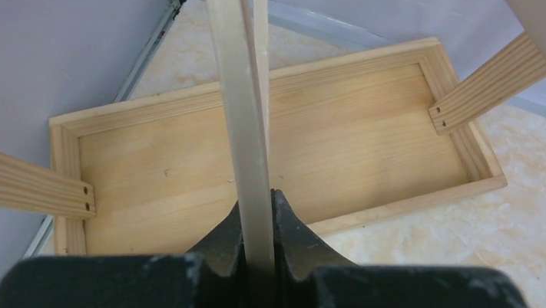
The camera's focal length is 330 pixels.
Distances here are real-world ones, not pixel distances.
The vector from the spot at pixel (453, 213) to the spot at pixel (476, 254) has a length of six centimetres.
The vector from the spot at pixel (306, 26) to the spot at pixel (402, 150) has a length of twenty-six centimetres.
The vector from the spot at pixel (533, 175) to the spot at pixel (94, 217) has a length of sixty-three centimetres.
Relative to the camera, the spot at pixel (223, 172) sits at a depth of forty-seven centimetres.
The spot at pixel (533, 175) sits forty-nine centimetres from the camera.
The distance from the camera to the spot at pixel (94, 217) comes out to forty-five centimetres.
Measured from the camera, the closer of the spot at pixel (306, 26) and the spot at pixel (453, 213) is the spot at pixel (453, 213).
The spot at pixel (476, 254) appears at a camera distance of forty-five centimetres.
